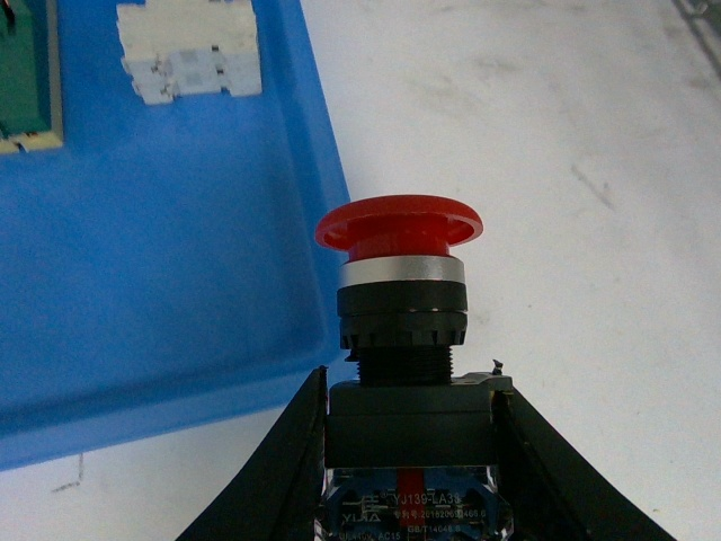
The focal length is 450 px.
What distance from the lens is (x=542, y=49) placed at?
13.83 inches

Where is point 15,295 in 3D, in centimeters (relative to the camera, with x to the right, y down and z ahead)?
(-17.3, 0.9, 22.3)

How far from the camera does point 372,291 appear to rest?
0.289 ft

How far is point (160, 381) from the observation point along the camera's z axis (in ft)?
0.723

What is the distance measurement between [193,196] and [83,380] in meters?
0.111

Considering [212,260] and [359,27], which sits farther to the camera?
[359,27]

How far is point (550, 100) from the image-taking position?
333 millimetres

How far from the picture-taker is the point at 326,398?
0.088m

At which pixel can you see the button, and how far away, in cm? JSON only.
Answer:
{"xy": [401, 259], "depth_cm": 8.8}

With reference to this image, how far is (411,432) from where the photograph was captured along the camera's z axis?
0.266 feet

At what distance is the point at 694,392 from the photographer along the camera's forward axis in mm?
268

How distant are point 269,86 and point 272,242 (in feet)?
0.364

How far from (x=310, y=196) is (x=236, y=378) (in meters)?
0.106

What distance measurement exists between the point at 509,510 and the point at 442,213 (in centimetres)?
5.6

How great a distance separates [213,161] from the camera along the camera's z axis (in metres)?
0.268

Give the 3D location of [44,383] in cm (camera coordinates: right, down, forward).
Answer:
(-15.1, 5.1, 21.2)

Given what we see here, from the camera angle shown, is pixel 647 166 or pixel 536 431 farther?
pixel 647 166

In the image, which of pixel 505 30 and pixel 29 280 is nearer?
pixel 29 280
